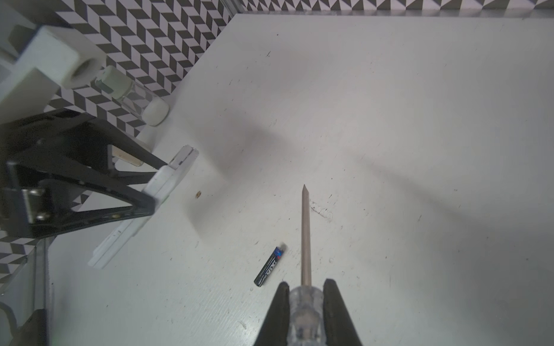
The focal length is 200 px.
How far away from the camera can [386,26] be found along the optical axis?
29.4cm

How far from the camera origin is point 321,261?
19.3 centimetres

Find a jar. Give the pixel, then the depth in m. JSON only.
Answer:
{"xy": [127, 93], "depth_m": 0.443}

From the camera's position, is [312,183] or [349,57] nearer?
[312,183]

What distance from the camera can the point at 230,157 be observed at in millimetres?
328

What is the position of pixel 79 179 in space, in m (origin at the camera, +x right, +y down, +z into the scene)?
(-0.149, 0.005, 0.168)

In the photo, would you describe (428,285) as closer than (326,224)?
Yes

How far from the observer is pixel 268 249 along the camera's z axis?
0.228 m

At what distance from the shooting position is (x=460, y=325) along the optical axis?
0.127 m

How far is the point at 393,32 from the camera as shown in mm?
282

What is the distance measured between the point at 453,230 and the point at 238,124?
0.320m

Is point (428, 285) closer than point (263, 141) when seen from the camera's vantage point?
Yes

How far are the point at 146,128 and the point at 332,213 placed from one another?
0.527m

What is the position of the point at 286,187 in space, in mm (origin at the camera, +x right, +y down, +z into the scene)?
(14, 18, 251)

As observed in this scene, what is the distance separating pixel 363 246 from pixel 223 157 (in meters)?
0.244

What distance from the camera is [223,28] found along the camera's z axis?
623 mm

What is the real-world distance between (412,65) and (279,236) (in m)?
0.259

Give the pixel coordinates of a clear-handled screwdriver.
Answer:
[305, 235]

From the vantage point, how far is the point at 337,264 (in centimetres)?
18.5
